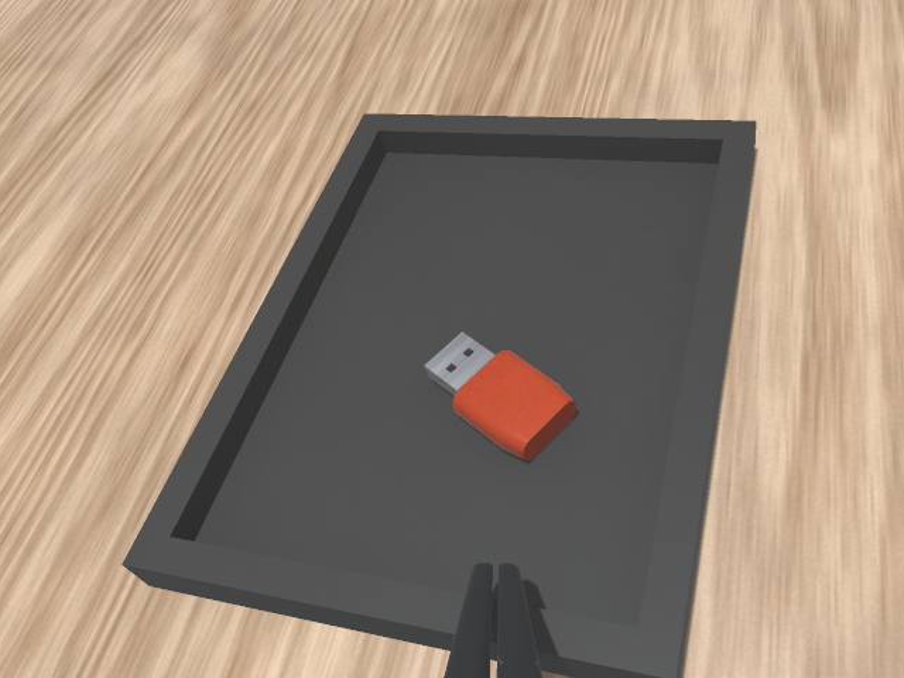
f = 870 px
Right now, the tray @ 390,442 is 1.8 inches from the gripper tips.
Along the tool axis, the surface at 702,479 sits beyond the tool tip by 0.4 inches.
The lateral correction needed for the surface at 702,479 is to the right.
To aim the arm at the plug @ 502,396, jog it 0.0 inches right and 0.9 inches up.
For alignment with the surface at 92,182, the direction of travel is left.
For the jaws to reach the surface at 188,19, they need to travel 4.6 inches left, 4.5 inches up and 8.2 inches forward.
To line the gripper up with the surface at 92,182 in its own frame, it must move 2.3 inches up.
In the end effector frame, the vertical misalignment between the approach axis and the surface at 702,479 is 0.5 inches up.
